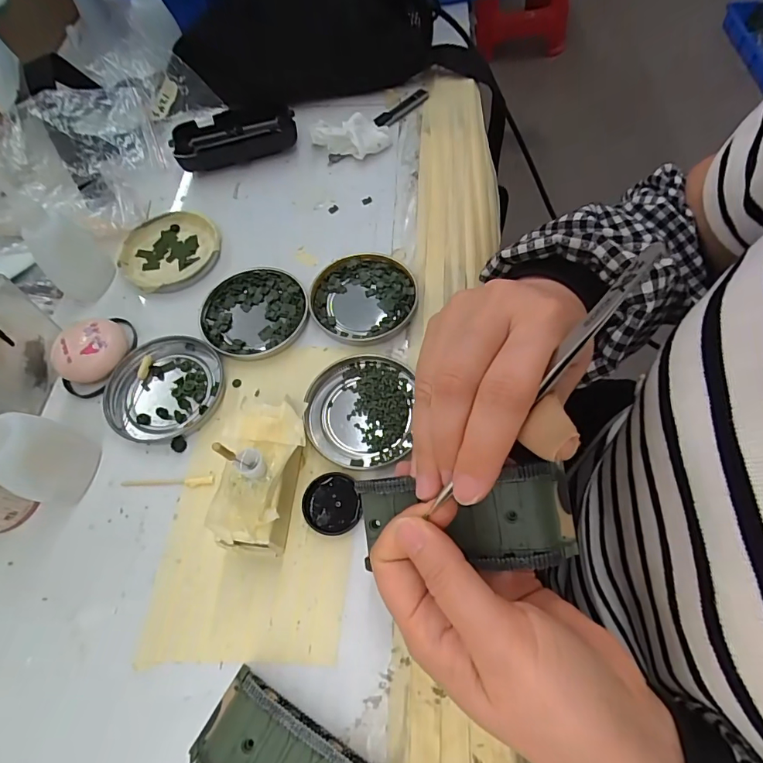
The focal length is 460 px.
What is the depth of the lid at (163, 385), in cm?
31.7
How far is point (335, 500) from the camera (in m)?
0.269
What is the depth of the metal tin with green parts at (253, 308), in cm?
34.2
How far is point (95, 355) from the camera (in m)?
0.312
